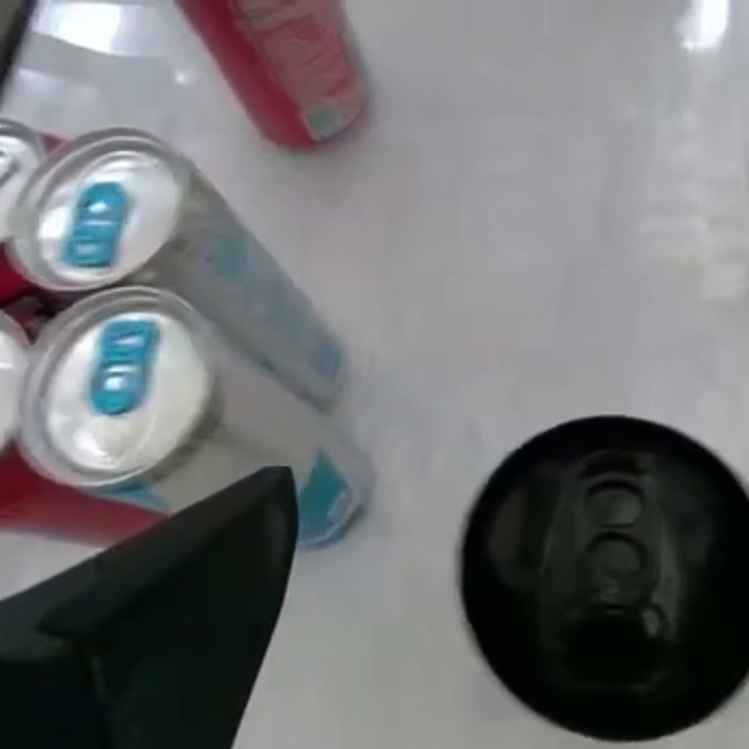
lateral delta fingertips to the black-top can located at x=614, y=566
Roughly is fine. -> Right 1 cm.
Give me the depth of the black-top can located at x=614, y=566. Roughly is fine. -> 12 cm.
